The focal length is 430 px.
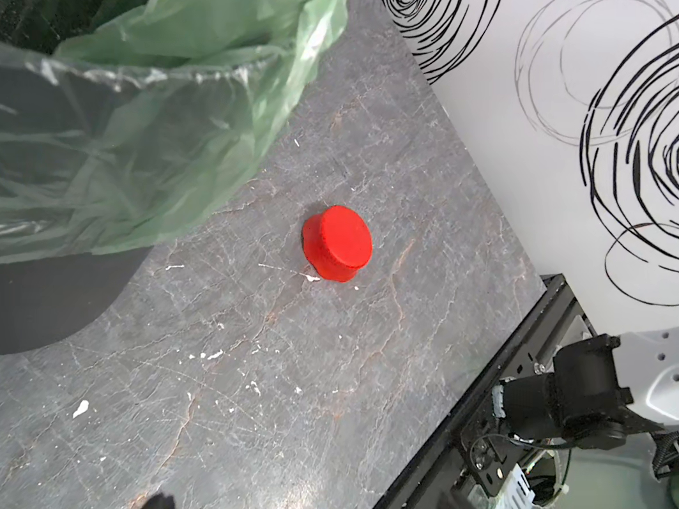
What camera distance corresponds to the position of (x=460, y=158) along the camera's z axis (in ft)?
2.259

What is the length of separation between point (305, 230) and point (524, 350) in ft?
1.126

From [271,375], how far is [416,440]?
167 mm

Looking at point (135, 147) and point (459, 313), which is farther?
point (459, 313)

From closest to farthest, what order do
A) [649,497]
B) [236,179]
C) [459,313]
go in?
[236,179] < [459,313] < [649,497]

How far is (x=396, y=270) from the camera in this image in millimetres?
499

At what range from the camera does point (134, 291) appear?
308mm

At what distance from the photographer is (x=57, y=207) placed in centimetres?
10.1

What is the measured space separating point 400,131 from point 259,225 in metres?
0.297

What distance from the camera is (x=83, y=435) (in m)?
0.256

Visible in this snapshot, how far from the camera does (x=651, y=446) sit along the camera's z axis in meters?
0.711

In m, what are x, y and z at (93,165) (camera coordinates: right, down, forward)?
(-0.056, -0.019, 0.093)

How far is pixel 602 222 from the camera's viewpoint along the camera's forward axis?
683mm

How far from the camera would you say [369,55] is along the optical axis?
2.086 ft

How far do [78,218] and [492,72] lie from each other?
0.721 m

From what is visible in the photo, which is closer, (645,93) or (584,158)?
(645,93)

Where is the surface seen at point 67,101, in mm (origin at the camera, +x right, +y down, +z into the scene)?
(-51, -27, 77)

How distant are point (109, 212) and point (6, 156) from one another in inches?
1.37

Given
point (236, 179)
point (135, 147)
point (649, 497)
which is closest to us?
point (135, 147)

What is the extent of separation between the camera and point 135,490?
0.865 ft

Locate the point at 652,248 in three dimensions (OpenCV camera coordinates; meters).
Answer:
(0.445, -0.007, 0.656)

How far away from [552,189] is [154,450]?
2.179 feet

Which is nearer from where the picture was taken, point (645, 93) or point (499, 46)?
point (645, 93)
